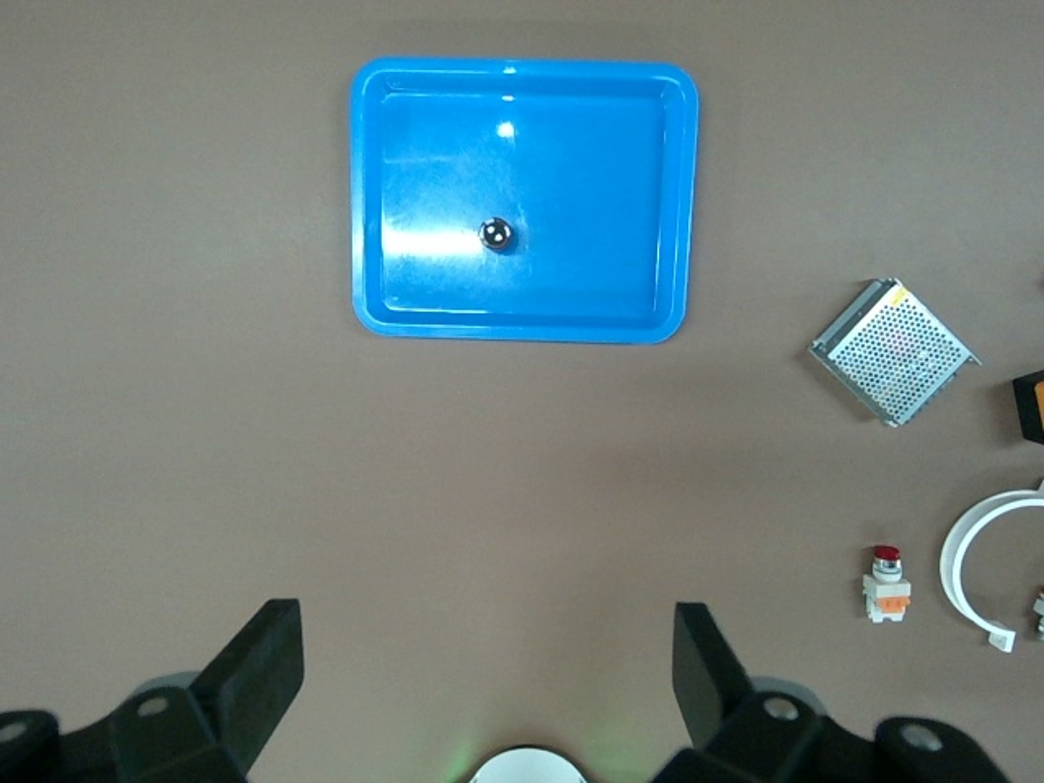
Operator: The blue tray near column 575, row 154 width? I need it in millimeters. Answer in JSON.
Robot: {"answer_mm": 334}
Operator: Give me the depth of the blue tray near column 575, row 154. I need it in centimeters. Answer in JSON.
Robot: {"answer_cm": 63.3}
